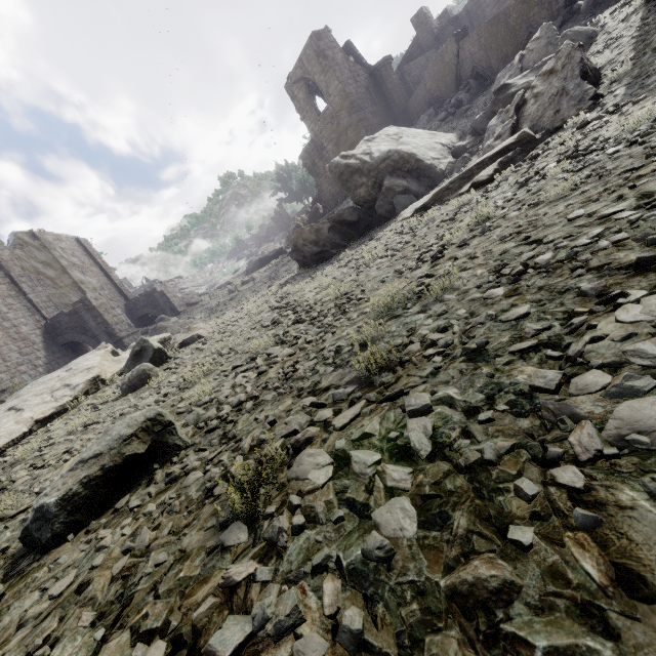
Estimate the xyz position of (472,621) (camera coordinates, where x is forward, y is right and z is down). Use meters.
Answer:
(0.79, 0.35, 0.71)

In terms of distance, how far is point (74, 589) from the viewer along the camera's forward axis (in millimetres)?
1722

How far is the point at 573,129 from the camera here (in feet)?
21.5

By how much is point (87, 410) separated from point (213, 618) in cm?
747

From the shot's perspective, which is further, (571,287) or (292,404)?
(292,404)

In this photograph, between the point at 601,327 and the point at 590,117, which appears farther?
the point at 590,117

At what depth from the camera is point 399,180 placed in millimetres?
12875

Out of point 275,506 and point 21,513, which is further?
point 21,513

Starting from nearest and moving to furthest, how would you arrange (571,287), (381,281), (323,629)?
(323,629), (571,287), (381,281)

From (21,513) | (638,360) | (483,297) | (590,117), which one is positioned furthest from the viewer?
(590,117)

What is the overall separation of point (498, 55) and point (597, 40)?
833 cm

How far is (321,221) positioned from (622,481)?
552 inches

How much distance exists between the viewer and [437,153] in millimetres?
13844

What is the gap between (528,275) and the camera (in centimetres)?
233

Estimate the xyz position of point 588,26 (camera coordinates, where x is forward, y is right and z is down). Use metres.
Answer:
(11.08, 8.81, -10.20)

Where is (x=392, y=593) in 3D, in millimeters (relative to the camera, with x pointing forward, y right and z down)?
(942, 184, 764)

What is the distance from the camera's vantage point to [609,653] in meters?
0.64

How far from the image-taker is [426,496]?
117 centimetres

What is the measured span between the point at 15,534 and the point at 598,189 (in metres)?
6.05

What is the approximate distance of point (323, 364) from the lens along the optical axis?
2.94m

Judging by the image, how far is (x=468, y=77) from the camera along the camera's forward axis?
61.4 ft

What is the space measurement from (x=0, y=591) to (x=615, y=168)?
606 centimetres

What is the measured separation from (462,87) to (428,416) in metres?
23.9
